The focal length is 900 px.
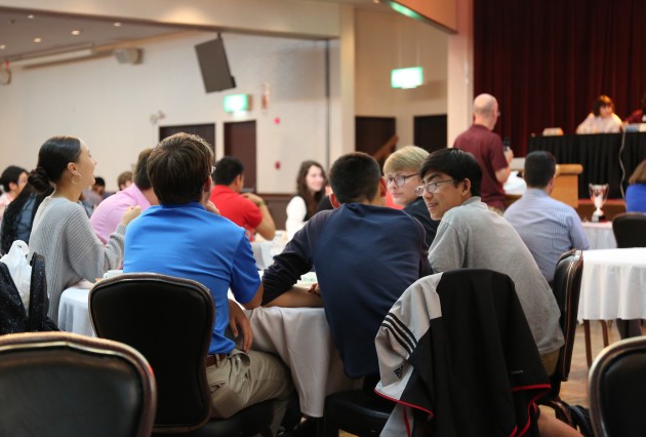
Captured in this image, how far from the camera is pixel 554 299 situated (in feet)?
10.4

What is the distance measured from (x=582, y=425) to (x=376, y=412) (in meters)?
0.86

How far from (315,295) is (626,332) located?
2638 mm

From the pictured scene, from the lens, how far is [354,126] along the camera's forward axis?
13851mm

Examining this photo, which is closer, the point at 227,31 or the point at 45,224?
the point at 45,224

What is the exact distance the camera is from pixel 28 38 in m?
16.7

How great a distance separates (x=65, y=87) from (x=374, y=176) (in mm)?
17026

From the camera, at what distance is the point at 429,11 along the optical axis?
427 inches

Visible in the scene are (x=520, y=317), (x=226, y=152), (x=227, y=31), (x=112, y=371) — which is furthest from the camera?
(x=226, y=152)

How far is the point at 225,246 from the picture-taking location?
2.74m

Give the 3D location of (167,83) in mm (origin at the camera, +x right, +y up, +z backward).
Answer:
(-2843, 2467, -16420)

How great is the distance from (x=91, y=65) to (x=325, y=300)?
16.3 m

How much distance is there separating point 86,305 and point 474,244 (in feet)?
4.69

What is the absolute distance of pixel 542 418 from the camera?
276 centimetres

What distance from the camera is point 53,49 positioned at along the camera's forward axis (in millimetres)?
18154

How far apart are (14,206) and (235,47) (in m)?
11.3

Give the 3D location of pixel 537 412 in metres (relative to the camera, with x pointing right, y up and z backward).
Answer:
(0.65, -0.59, -2.71)

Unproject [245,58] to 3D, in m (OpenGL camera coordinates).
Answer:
(-1.30, 2.69, -15.12)

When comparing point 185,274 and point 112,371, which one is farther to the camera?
point 185,274

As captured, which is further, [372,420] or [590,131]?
[590,131]

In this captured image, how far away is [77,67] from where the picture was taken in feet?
60.9

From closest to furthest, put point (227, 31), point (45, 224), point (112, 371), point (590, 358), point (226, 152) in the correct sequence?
point (112, 371)
point (45, 224)
point (590, 358)
point (227, 31)
point (226, 152)

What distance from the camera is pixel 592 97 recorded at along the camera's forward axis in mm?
12499
